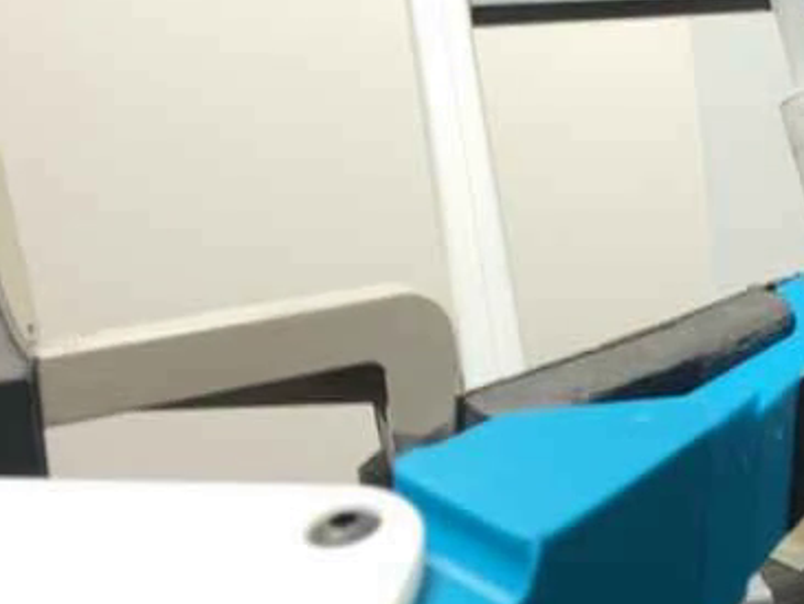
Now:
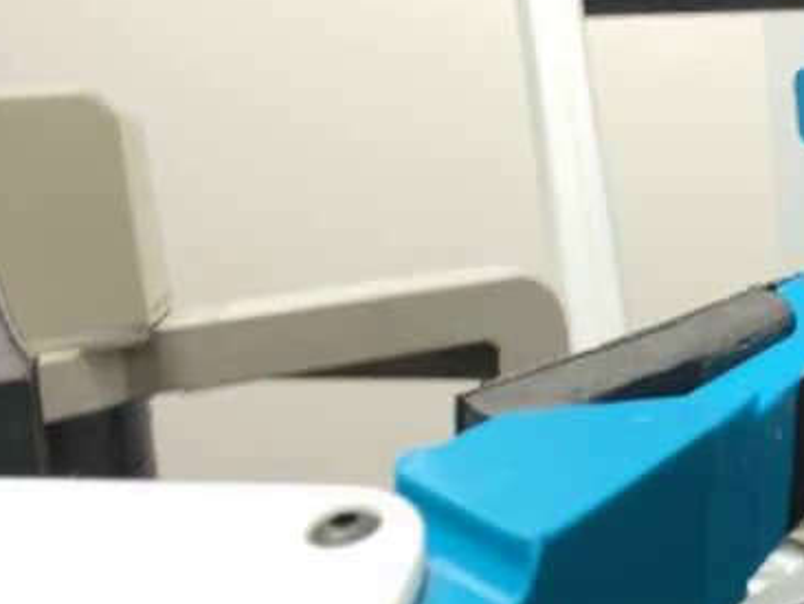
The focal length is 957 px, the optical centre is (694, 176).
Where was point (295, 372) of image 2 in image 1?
[162, 403]
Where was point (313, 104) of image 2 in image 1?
[241, 124]
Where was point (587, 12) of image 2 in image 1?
[476, 21]
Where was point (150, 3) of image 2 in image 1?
[67, 26]
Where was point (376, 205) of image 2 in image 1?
[310, 225]
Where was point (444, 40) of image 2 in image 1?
[376, 55]
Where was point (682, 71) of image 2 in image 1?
[621, 79]
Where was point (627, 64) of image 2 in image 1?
[565, 74]
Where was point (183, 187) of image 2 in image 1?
[107, 215]
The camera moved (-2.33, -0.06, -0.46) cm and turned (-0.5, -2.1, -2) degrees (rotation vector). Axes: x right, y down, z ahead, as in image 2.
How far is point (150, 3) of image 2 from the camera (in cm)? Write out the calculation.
Same point in image 1: (67, 26)
Lens distortion: too large to triangulate
Depth by eye: about 89.9 cm
